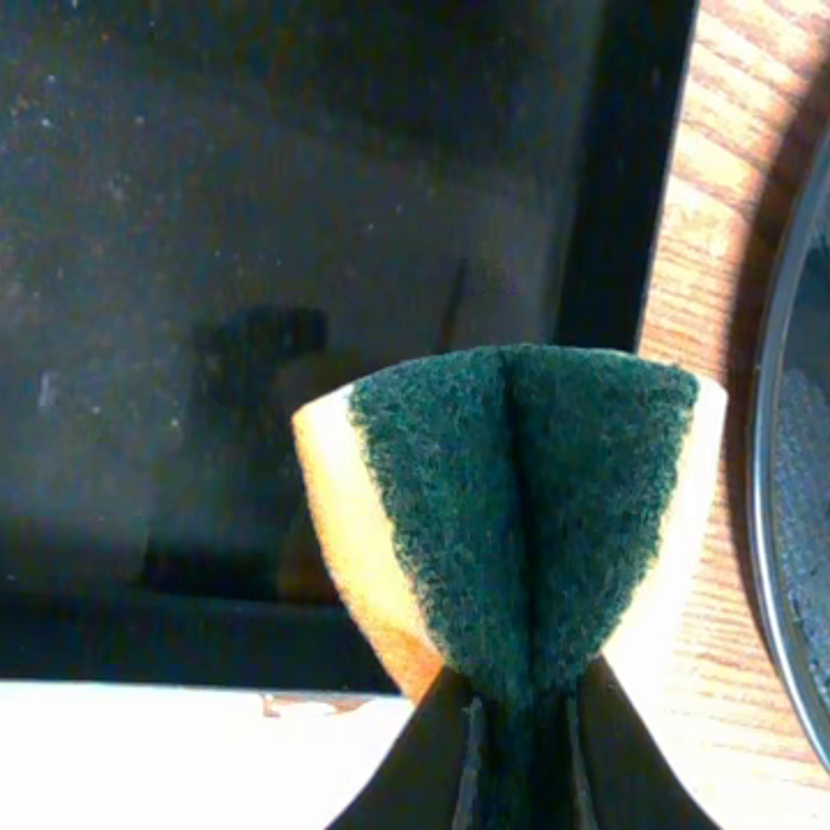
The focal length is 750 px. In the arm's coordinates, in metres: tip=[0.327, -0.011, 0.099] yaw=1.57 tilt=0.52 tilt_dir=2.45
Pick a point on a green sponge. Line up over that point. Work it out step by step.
Green sponge: at (499, 459)
Going straight down, the gripper lands at: (514, 681)
Offset right in the image ≈ -0.004 m
Offset up in the image ≈ 0.029 m
Image right, in the arm's axes = (cos(yaw), sin(yaw)) = (cos(1.57), sin(1.57)) = (0.001, 1.000)
Image up, in the arm's axes = (-sin(yaw), cos(yaw)) = (-1.000, 0.001)
Move = offset right × image right + offset up × image up = -0.004 × (0.001, 1.000) + 0.029 × (-1.000, 0.001) = (-0.029, -0.004) m
Goal = tip + move = (0.327, -0.011) + (-0.029, -0.004) = (0.298, -0.015) m
Length of the move = √((-0.029)² + (-0.004)²) = 0.029 m
Already lined up (within 0.02 m)? 0.029 ≥ 0.02, so no
